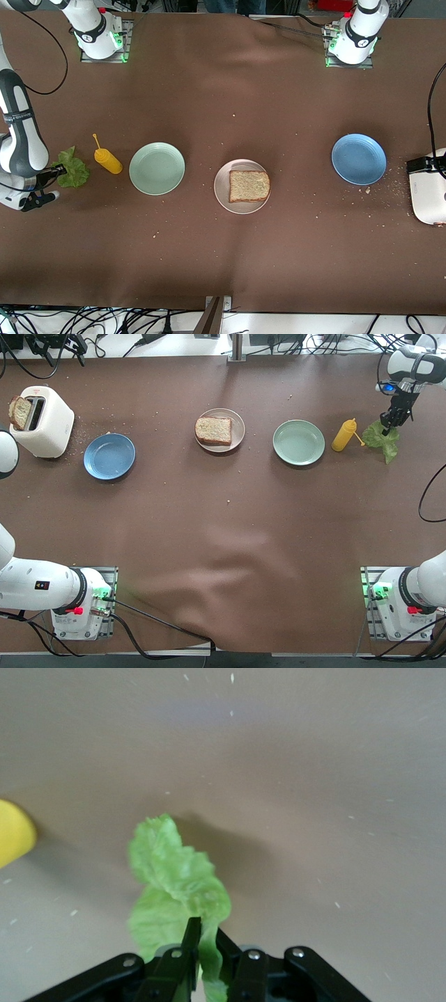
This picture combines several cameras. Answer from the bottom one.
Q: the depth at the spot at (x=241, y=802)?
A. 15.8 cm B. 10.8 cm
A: A.
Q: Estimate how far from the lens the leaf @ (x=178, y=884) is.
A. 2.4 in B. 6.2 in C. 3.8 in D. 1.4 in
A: B.
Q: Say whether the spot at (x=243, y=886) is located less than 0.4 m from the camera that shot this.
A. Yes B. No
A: A.
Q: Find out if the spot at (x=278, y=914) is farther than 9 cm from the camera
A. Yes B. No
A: A.
